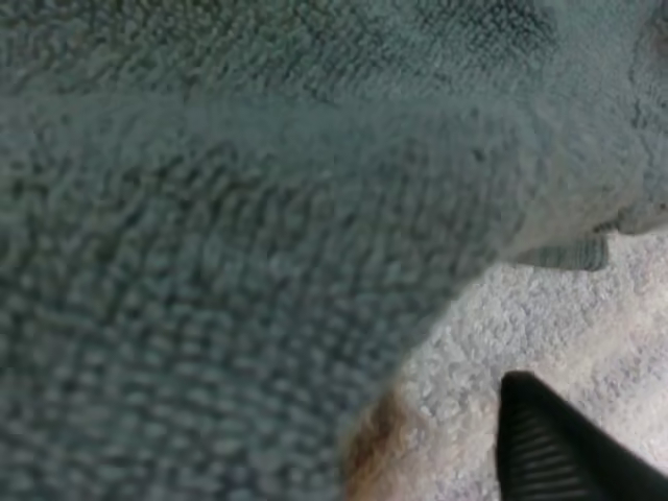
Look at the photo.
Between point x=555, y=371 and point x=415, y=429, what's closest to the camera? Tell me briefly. It looks like point x=415, y=429 is nearer.
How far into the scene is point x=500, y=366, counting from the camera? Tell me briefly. I'd say 5.9 inches.
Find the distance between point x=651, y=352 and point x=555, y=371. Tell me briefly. Close to 1.6 inches.
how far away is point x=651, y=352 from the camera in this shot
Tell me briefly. 7.1 inches, roughly.
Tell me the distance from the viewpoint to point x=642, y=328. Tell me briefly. 7.0 inches.
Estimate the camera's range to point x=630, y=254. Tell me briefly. Estimated at 7.0 inches.
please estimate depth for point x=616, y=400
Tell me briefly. Roughly 6.7 inches from the viewpoint.
